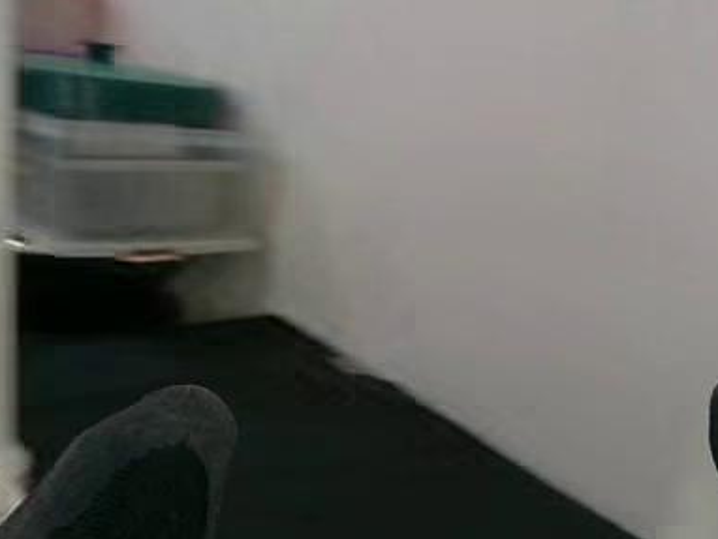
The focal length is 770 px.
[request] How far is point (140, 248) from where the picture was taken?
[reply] I'd estimate 91.1 centimeters.
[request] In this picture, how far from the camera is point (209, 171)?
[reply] Looks like 96.3 centimeters.
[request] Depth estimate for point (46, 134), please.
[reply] Close to 85.6 centimeters.
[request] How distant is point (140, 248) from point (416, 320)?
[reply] The distance is about 33.5 centimeters.
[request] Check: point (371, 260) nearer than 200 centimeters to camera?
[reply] Yes
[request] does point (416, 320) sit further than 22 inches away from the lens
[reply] Yes
